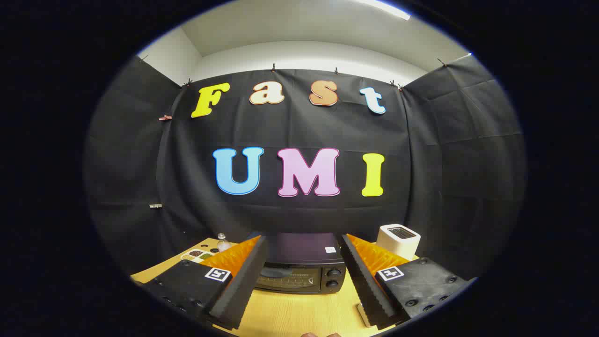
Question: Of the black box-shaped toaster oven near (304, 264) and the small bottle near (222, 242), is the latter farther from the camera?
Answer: yes

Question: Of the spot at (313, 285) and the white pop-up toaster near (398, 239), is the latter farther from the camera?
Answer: yes

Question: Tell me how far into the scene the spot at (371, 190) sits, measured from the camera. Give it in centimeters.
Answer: 88.7 cm

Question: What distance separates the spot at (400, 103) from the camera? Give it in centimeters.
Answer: 96.2 cm

